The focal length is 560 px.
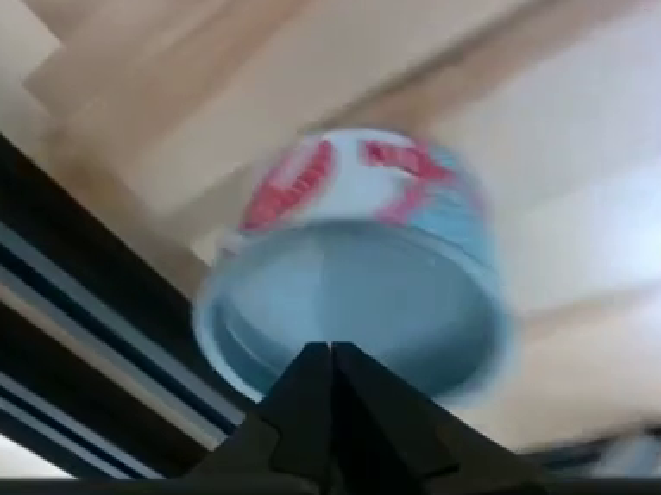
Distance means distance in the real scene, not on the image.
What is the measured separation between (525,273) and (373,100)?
67 mm

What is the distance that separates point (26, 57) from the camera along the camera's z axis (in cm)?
12.1

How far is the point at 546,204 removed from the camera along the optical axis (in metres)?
0.142

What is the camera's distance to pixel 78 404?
0.626 feet

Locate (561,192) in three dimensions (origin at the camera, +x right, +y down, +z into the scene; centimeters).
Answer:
(5.5, -1.3, 14.0)

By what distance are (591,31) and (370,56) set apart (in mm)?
42

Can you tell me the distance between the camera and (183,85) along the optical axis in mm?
124

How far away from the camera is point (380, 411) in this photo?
76 mm

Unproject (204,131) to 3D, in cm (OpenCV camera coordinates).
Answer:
(-3.0, -2.8, 13.2)

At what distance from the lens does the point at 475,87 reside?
4.82 inches

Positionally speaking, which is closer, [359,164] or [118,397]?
[359,164]

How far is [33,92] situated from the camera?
126 millimetres

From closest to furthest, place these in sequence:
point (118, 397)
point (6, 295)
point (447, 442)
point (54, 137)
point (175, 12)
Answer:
point (447, 442) < point (175, 12) < point (54, 137) < point (6, 295) < point (118, 397)

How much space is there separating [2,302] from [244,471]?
0.488 ft

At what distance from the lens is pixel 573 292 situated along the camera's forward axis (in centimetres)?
16.2

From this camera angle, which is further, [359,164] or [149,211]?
[149,211]

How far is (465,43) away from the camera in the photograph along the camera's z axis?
0.116 metres

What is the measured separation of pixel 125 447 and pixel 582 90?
0.187 m

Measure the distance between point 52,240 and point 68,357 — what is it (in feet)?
0.205

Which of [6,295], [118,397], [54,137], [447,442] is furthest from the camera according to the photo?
[118,397]

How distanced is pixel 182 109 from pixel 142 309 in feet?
0.204

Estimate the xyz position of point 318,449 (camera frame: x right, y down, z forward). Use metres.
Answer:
(-0.002, 0.024, 0.065)

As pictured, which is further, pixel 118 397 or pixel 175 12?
pixel 118 397
